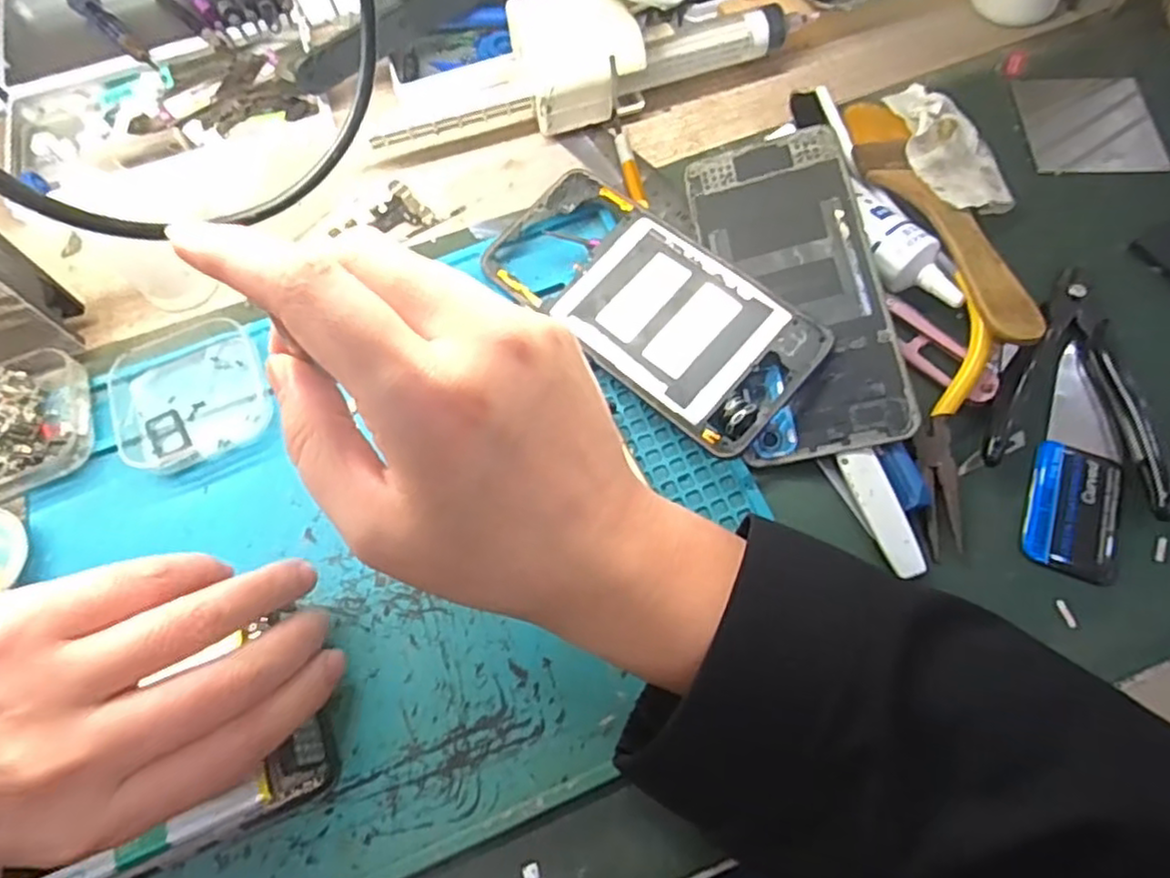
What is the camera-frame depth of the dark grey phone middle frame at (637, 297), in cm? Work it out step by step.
Edge pixels: (529, 207), (785, 405)
Physical size across the view ~ 15.1 cm
Size in the image = sqrt((785 - 529)**2 + (405 - 207)**2) = 324 px
Focal length ~ 690 px
Distance = focal length * physical size / size in the image = 690 * 15.1 / 324 = 32.2 cm
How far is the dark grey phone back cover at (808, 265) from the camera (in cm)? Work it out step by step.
Edge pixels: (763, 138), (838, 453)
Physical size across the view ~ 14.8 cm
Size in the image = sqrt((838 - 763)**2 + (453 - 138)**2) = 324 px
Distance = focal length * physical size / size in the image = 690 * 14.8 / 324 = 31.5 cm
